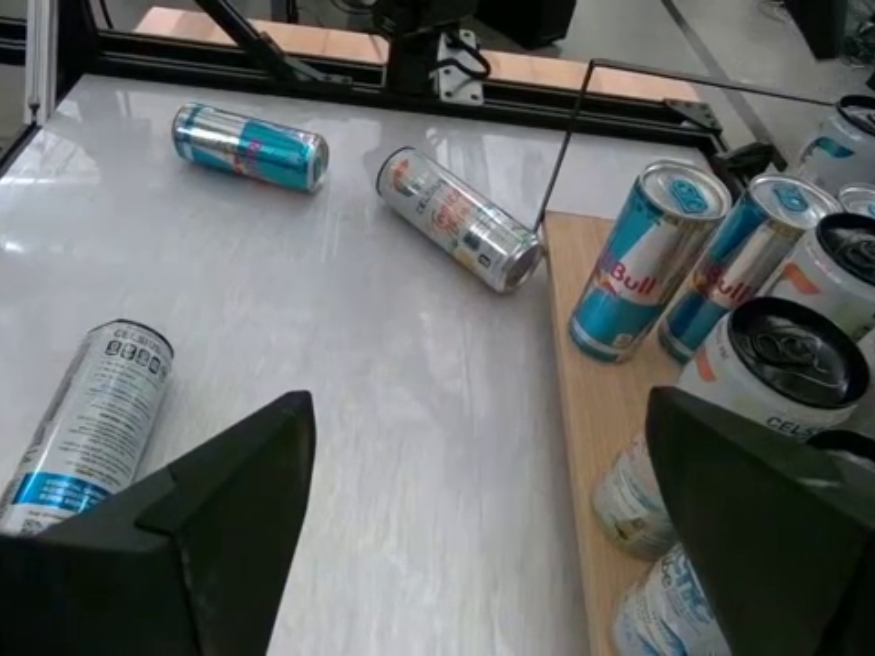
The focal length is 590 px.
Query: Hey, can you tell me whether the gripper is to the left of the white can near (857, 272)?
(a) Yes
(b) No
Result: a
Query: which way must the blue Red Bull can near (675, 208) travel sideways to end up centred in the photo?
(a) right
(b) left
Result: b
